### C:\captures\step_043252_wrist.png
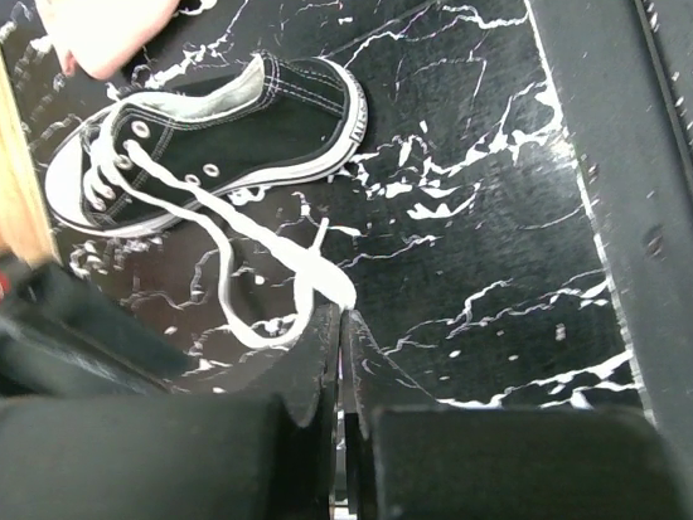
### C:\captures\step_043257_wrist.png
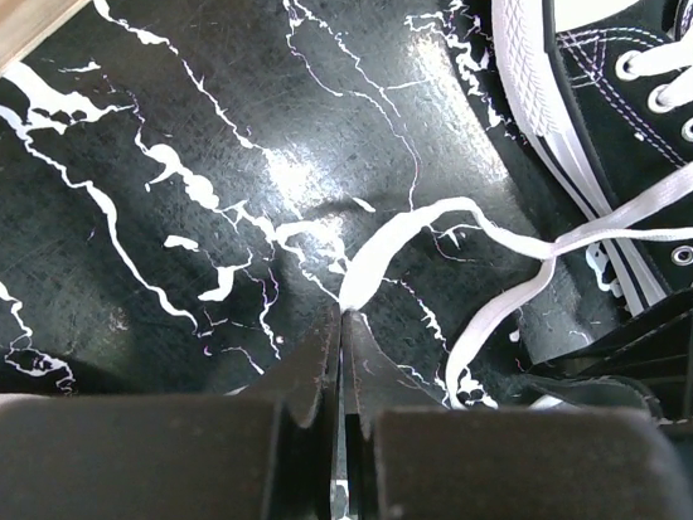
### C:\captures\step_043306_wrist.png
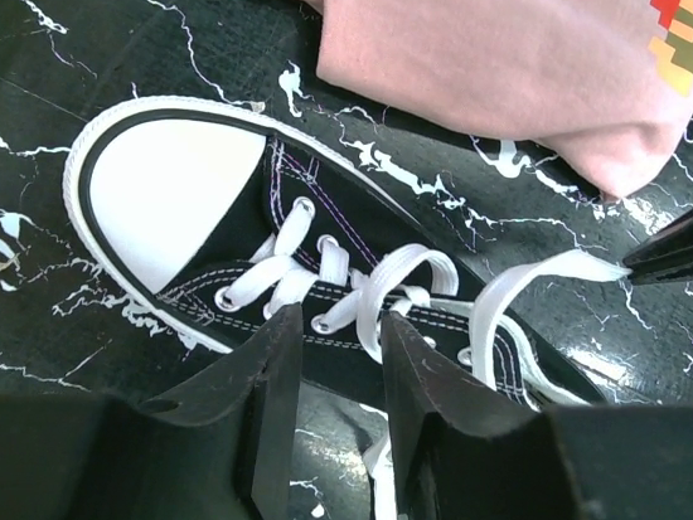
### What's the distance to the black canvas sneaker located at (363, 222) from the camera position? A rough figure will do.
~19 centimeters

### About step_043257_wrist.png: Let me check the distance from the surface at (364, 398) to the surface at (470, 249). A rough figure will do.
~14 centimeters

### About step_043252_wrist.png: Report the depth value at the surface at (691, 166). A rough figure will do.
~20 centimeters

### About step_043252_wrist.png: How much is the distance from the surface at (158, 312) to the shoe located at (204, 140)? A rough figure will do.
~16 centimeters

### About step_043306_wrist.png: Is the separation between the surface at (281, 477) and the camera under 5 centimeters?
no

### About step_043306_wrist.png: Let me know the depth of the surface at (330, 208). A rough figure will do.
~19 centimeters

